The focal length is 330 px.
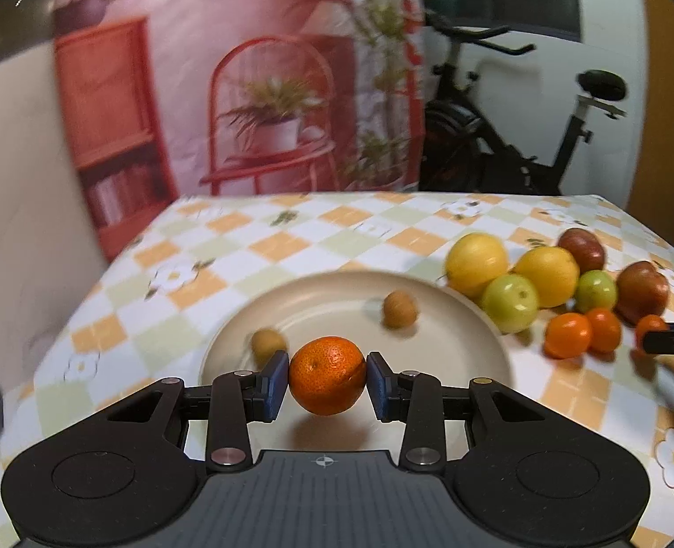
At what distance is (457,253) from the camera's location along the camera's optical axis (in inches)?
10.53

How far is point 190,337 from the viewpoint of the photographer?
25.2 centimetres

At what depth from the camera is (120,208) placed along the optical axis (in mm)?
614

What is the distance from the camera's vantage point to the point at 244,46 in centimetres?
65.8

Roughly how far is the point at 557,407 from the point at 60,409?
14.71 inches

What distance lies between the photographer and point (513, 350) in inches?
9.09

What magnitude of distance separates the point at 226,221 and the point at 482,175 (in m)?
1.20

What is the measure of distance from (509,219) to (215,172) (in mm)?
673

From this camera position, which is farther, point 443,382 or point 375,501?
point 443,382

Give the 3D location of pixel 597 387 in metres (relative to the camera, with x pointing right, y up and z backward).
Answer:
(0.203, -0.086, -0.187)

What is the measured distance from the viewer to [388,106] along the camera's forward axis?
1.10m

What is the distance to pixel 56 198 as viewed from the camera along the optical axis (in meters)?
0.68

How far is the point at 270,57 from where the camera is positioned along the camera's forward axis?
72.3 centimetres

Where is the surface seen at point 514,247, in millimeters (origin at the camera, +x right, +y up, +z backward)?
(217, 33, -364)

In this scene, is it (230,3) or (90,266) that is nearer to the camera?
(230,3)

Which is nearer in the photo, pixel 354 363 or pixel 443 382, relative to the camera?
pixel 354 363

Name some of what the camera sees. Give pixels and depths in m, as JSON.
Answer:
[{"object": "small orange mandarin", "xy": [327, 375], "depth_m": 0.138}, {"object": "cream plate", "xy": [478, 330], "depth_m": 0.221}]

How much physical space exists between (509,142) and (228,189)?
1.28m
